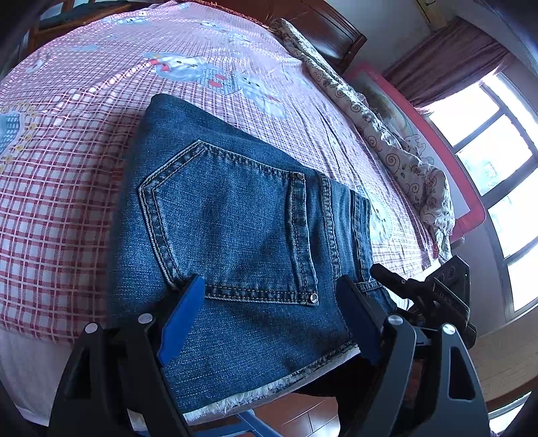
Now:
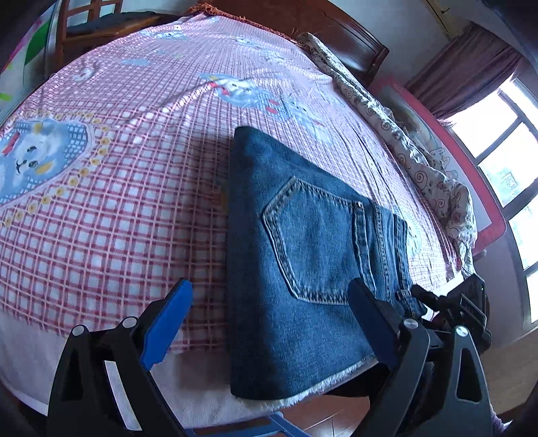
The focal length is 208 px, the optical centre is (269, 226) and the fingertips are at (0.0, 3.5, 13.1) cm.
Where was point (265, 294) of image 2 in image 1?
[125, 284]
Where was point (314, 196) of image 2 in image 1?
[227, 163]
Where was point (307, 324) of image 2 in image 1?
[192, 326]
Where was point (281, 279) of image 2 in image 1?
[154, 267]
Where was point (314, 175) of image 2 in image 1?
[235, 140]
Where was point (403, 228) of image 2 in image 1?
[364, 207]
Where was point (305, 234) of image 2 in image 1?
[201, 210]
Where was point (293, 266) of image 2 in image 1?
[176, 251]
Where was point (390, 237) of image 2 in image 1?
[344, 217]
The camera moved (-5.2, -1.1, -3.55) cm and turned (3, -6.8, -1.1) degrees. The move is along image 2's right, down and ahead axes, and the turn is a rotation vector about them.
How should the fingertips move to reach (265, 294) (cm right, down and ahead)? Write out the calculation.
Same point in image 1: (125, 284)
Lens distortion: too large to triangulate
Depth by eye ≈ 11.5 cm
Right of the camera = (x − centre x) × depth / focal length = (265 − 269) × 11.5 / 208 = -0.2 cm
Down from the camera = (y − centre y) × depth / focal length = (294 − 226) × 11.5 / 208 = 3.8 cm
From the fingertips = (right, down, depth) − fingertips = (-0.2, 3.8, 11.5) − (0.0, 3.5, 13.1) = (-0.2, 0.3, -1.6) cm
Between the fingers? yes
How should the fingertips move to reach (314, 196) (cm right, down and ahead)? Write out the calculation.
Same point in image 1: (227, 163)
Lens distortion: small
Corrected for the turn = (227, 163) rotated by (-3, 6.8, 1.1) degrees = (254, 175)
Disparity in x = 254 − 314 = -60 px
Pixels from centre = 254 − 269 = -15 px
Depth = (focal length × move right − pixels from centre × move ahead) / disparity = (208 × (-5.2) − (-15) × (-3.55)) / (-60) = (-1081.6 − 53.25) / (-60) = -1134.85 / (-60) = 18.9 cm
Right of the camera ≈ 4.2 cm
Down from the camera ≈ -2.8 cm
From the fingertips = (right, down, depth) − fingertips = (4.2, -2.8, 18.9) − (0.0, 3.5, 13.1) = (4.2, -6.3, 5.8) cm
Between the fingers? no
